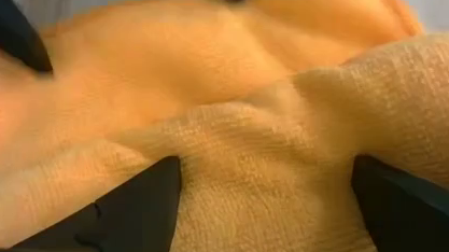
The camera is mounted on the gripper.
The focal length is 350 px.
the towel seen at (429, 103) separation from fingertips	2 in
